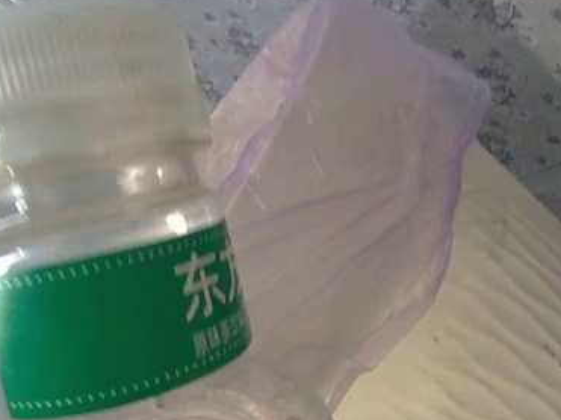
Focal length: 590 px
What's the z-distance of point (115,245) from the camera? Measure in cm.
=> Its depth is about 7.3 centimeters.
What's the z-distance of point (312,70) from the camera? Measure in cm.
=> Its depth is about 24.7 centimeters.
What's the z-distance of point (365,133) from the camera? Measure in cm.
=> Its depth is about 24.9 centimeters.
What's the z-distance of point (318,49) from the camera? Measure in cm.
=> Its depth is about 25.5 centimeters.
